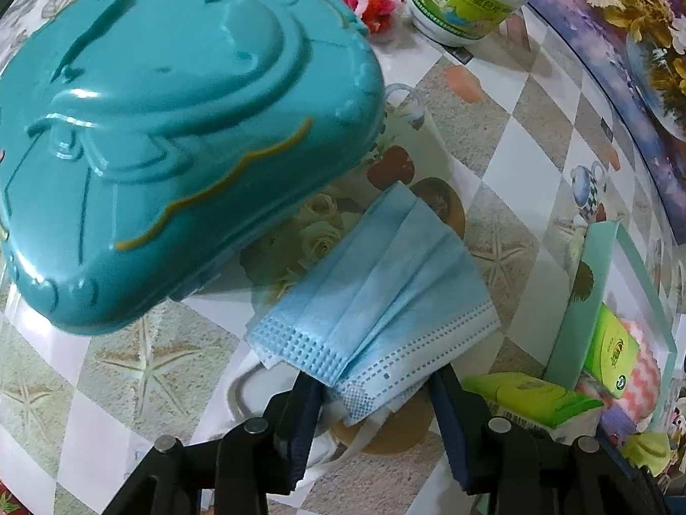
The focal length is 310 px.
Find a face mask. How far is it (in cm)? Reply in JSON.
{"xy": [376, 310], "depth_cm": 10.6}
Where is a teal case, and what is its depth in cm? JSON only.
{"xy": [175, 119], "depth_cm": 3.1}
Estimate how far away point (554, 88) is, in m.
0.20
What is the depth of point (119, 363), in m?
0.10
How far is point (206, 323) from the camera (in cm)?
11.2
